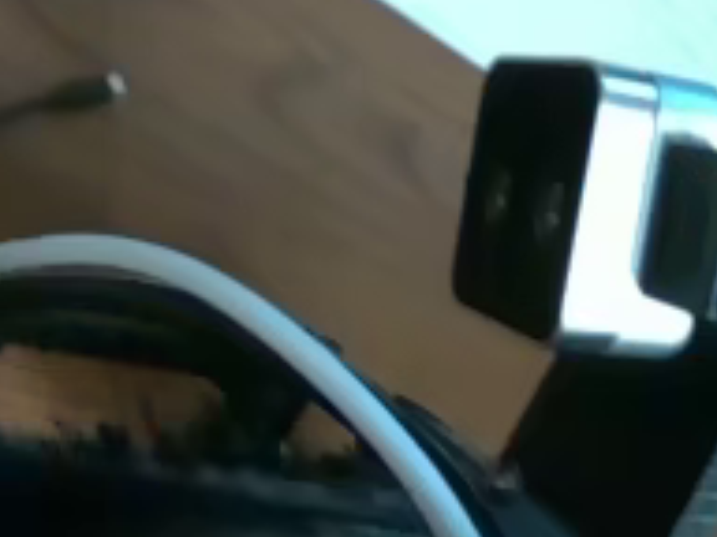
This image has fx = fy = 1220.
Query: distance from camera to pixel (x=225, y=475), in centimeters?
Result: 12.3 cm
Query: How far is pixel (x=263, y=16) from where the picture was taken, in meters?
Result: 0.597 m
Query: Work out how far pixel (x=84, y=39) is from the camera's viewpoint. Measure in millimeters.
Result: 511 mm
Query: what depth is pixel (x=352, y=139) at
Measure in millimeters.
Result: 625 mm
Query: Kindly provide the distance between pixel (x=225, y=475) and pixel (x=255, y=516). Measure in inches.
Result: 0.2 in
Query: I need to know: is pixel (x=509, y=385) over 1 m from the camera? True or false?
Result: false
